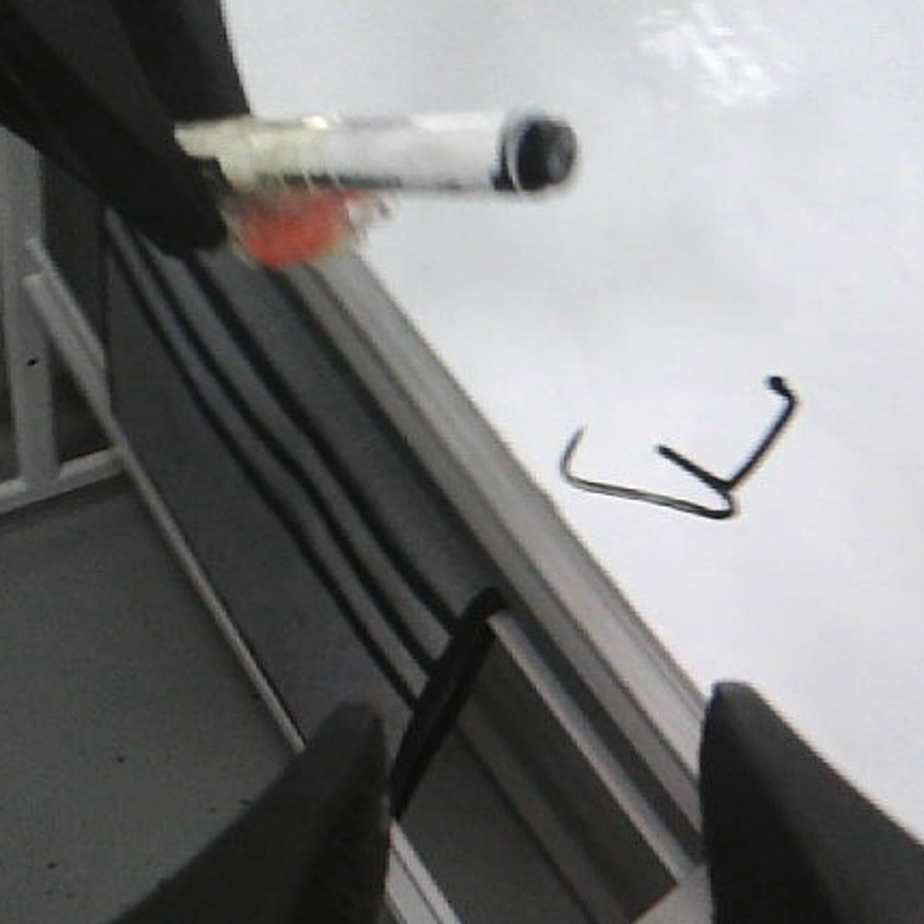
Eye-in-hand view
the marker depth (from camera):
17 cm
